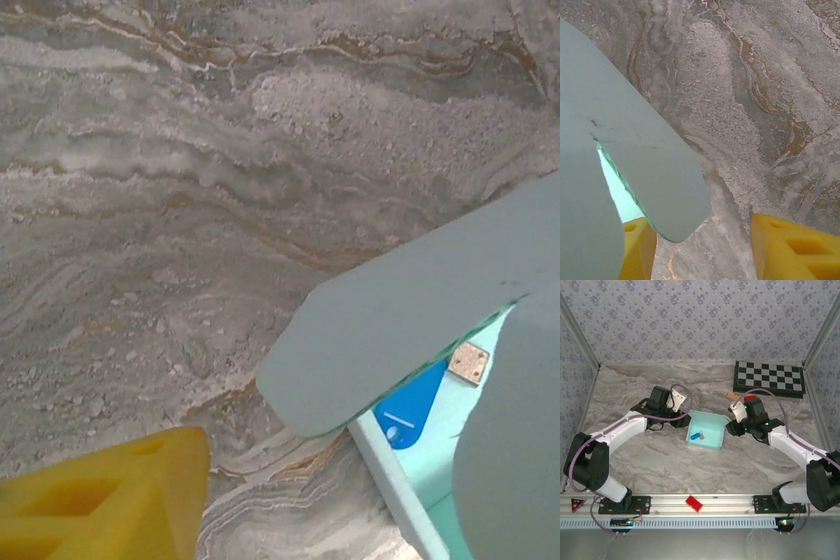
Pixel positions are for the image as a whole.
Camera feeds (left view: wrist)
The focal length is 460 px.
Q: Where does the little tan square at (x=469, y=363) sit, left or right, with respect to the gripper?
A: Right
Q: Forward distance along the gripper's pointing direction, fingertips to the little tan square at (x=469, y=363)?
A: Around 10.6 cm
